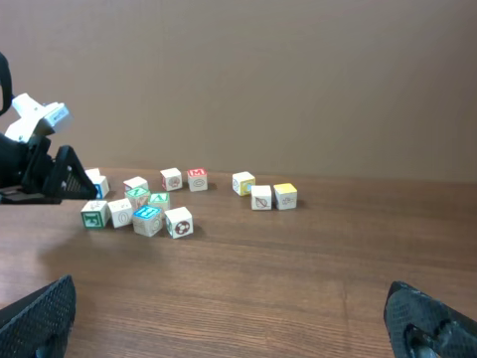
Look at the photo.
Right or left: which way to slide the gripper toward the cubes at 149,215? left
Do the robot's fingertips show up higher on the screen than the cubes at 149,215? no
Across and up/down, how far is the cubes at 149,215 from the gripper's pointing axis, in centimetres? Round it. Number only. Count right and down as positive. (-11, 16)
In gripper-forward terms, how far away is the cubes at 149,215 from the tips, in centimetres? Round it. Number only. 31
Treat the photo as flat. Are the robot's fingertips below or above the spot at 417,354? above
